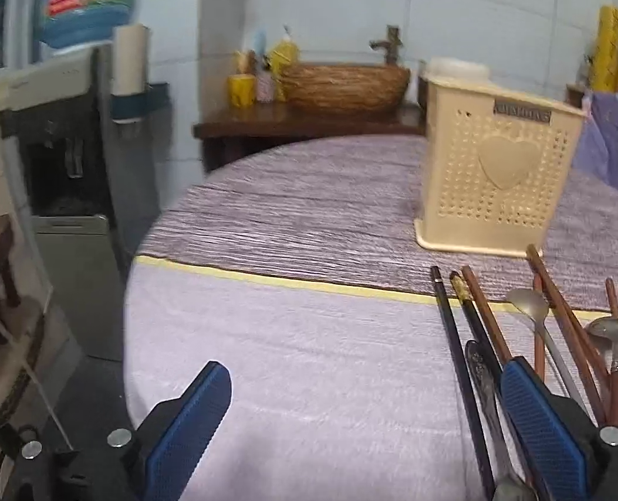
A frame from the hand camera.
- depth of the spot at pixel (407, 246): 0.329 metres
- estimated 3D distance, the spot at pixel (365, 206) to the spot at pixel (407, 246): 0.093 metres
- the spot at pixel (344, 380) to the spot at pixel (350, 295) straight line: 0.081 metres
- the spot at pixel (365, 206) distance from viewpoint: 0.405 metres
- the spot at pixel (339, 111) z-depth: 0.887 metres
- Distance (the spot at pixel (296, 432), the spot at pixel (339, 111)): 0.853 metres
